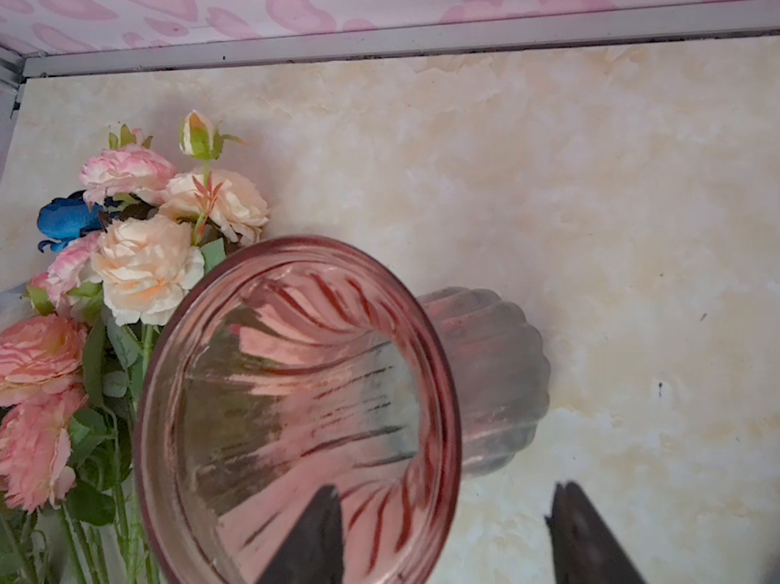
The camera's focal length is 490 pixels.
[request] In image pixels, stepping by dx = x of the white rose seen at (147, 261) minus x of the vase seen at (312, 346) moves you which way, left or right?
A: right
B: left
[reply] B
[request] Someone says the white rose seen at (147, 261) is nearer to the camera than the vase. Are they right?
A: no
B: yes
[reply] A
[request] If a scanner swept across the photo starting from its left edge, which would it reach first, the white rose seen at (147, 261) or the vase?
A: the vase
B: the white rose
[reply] B
